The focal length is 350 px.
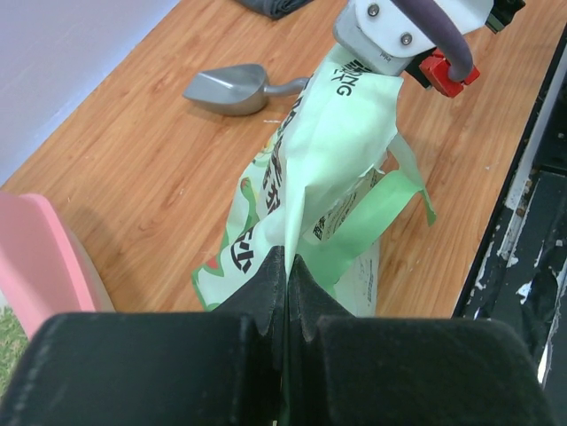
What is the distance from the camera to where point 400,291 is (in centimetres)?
32.3

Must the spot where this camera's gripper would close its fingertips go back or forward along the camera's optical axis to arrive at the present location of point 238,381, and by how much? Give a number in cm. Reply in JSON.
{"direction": "back", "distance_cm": 11.5}

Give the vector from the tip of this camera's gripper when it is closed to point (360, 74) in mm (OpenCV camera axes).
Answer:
(33, -82, 6)

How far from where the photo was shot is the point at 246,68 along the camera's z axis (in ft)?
1.655

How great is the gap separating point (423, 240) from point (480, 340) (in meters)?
0.328

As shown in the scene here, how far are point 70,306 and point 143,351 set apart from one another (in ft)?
1.090

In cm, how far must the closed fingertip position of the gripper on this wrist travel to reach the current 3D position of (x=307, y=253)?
1.8

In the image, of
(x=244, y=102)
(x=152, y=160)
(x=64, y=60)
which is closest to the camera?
(x=244, y=102)

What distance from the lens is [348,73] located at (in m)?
0.156

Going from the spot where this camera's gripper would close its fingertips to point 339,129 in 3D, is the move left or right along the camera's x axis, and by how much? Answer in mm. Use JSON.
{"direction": "right", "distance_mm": 22}

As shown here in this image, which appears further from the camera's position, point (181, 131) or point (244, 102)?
point (181, 131)

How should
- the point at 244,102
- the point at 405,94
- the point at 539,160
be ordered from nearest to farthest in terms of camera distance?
1. the point at 539,160
2. the point at 405,94
3. the point at 244,102

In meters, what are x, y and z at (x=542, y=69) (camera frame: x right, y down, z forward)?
(0.297, -0.171, 0.400)

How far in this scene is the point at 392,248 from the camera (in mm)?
345

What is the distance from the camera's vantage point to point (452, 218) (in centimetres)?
34.3

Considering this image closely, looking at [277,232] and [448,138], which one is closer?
[277,232]

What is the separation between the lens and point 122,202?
485mm

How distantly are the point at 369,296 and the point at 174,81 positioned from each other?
1.726 ft

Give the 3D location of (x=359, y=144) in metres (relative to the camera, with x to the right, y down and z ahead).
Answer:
(0.029, -0.030, 0.143)

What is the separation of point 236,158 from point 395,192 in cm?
32.5

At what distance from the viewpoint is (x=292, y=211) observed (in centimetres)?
12.8

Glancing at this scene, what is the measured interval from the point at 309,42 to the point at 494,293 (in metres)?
0.449

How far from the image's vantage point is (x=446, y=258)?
0.326 metres

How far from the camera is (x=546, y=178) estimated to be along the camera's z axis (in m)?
0.337

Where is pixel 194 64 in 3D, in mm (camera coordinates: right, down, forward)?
(-167, -268, 608)

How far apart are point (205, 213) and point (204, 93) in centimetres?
19.6

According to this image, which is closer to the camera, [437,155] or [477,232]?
[477,232]
